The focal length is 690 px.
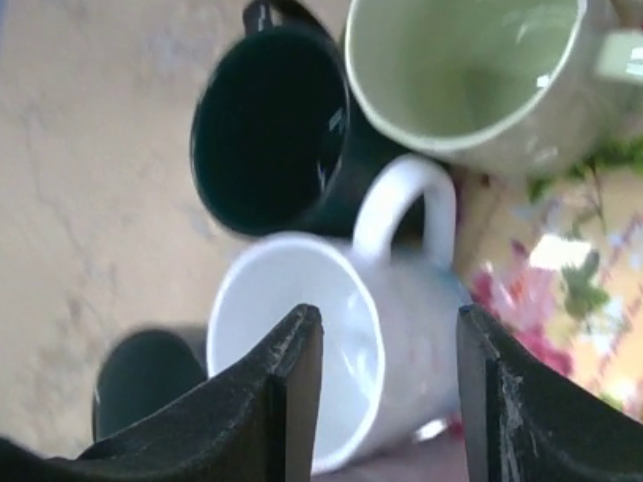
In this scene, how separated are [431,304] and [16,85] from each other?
0.447 meters

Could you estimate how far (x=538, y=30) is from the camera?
0.912 feet

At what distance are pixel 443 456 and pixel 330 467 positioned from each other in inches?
2.07

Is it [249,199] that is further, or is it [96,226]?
[96,226]

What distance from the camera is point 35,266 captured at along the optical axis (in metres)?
0.543

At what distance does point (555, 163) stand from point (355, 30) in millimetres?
91

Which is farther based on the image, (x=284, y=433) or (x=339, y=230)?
(x=339, y=230)

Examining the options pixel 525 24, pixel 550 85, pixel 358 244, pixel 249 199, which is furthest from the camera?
pixel 249 199

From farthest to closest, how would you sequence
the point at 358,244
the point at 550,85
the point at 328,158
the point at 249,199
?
the point at 328,158, the point at 249,199, the point at 358,244, the point at 550,85

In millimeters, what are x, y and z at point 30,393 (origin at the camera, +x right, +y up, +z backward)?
(-217, -115, -538)

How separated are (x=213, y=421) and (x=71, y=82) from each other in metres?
0.492

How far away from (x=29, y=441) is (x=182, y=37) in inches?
12.66

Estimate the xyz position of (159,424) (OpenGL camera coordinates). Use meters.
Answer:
(-0.020, -0.023, -0.086)

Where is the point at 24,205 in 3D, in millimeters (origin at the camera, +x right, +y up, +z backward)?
(-229, 27, -558)

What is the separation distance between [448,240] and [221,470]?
0.226 m

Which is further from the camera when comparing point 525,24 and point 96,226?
point 96,226

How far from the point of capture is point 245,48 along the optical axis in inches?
11.51

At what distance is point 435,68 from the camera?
0.276m

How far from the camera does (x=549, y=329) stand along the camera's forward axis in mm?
286

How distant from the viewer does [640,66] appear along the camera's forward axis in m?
0.193

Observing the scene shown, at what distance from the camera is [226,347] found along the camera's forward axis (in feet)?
0.926

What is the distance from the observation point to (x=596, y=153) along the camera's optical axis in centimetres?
27.7

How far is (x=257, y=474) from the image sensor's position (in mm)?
81
